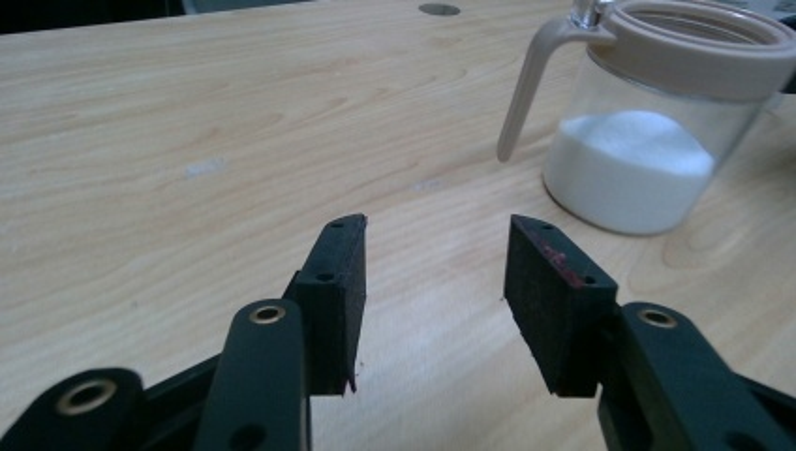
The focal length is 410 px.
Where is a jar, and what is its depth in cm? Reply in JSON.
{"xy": [658, 141], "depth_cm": 17.7}
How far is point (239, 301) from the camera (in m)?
0.167
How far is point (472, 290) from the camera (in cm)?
17.8
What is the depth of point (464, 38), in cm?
40.9
